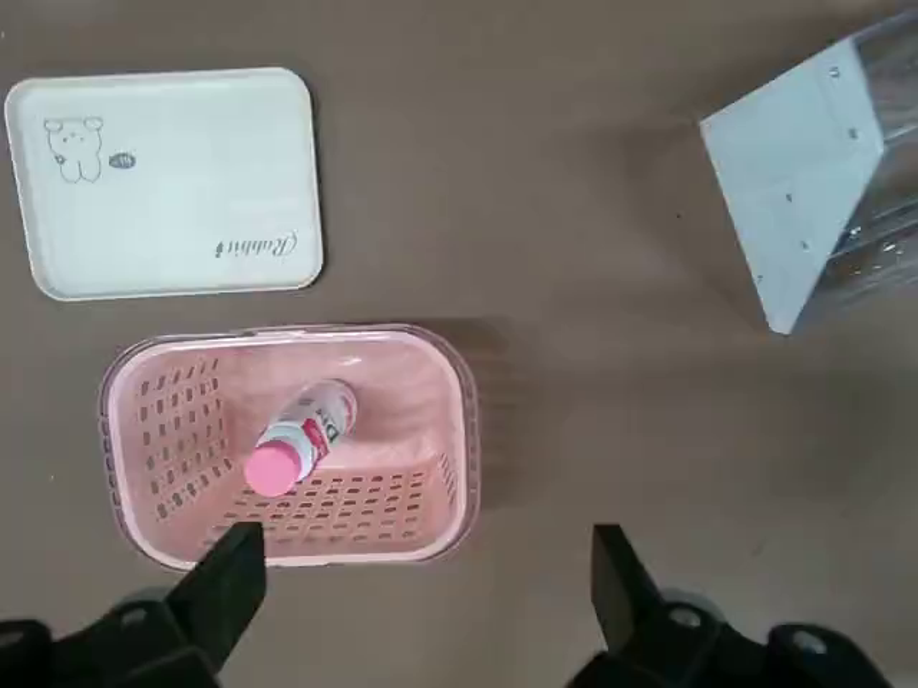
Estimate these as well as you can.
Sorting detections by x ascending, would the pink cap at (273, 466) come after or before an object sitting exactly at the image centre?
before
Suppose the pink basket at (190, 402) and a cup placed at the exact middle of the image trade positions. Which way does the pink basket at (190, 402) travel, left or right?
right
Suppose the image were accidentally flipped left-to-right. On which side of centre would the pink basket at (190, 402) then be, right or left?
right
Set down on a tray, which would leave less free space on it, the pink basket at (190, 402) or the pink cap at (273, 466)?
the pink basket
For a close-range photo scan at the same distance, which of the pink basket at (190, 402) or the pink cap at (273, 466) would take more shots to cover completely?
the pink basket
